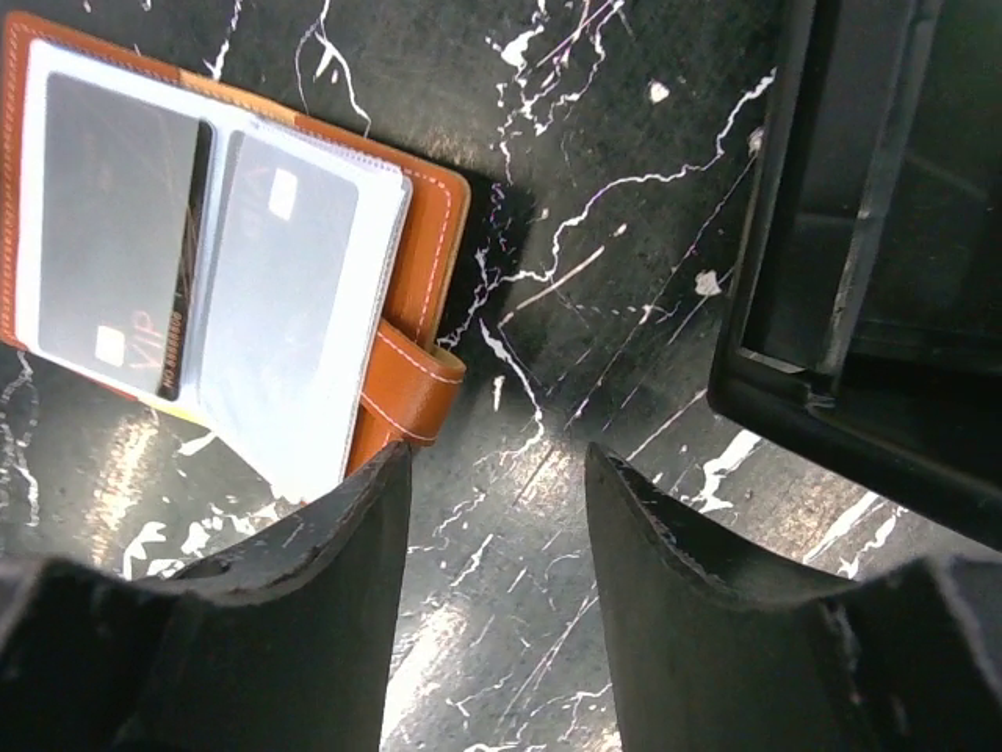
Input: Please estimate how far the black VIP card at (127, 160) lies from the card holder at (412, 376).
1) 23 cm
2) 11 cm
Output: 2
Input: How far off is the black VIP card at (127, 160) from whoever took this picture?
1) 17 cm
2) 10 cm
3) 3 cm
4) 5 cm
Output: 1
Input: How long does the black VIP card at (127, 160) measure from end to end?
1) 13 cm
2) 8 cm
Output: 2
